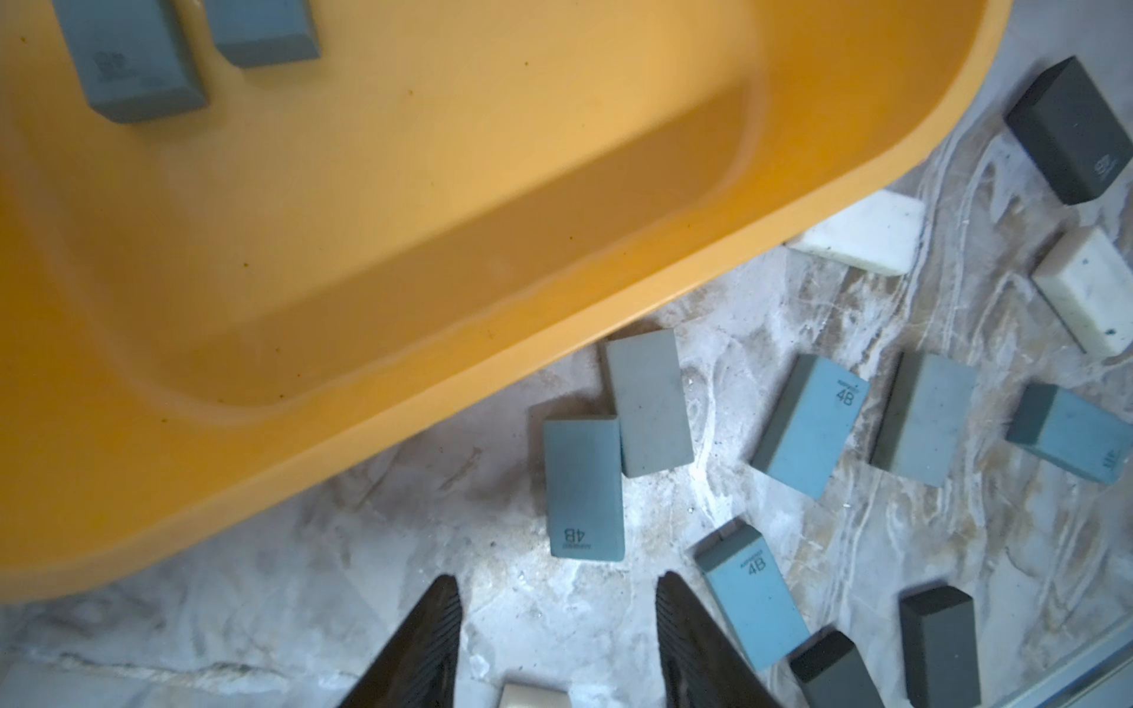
Input: The length of the blue-grey eraser at (x=824, y=394) is what?
Output: 4.3cm
Input: Does the blue-grey eraser at (x=824, y=394) have a width larger than 5.2cm?
Output: no
Input: Actual length of the blue eraser at (x=737, y=564), please.
Output: 4.6cm
Input: Report the depth value at the grey-blue eraser at (x=643, y=360).
Output: 13.2cm
Input: Kindly provide the distance between the grey-blue eraser at (x=643, y=360) and the blue-grey eraser at (x=824, y=394).
Output: 6.7cm
Input: Tell me the distance from the viewpoint to the blue eraser at (x=737, y=564).
Output: 14.0cm
Input: What would you say the width of the blue eraser at (x=737, y=564) is?
Output: 2.5cm
